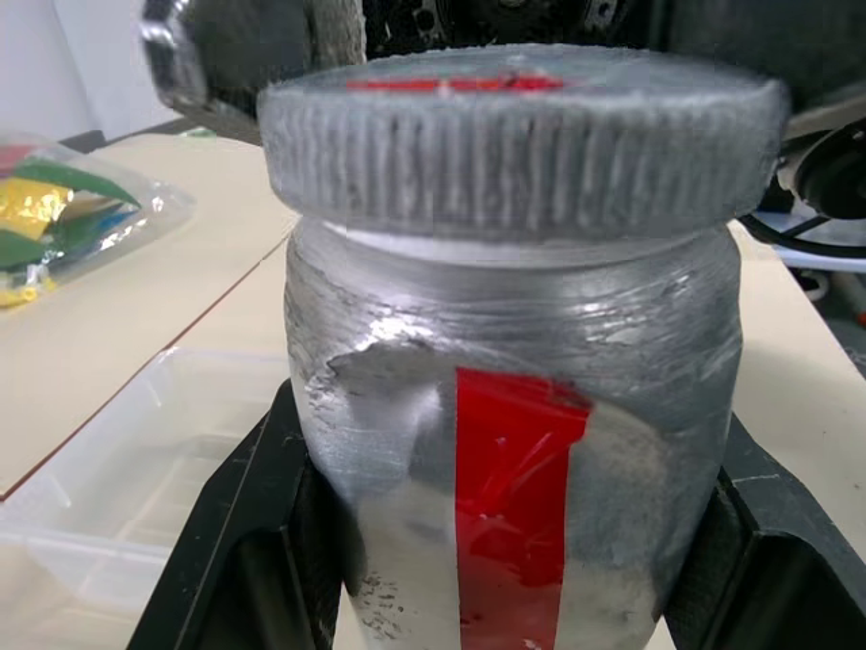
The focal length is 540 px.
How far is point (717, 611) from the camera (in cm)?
6.1
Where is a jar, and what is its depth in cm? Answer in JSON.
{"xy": [514, 447], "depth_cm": 5.3}
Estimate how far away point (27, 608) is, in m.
0.164
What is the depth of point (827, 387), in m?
0.242
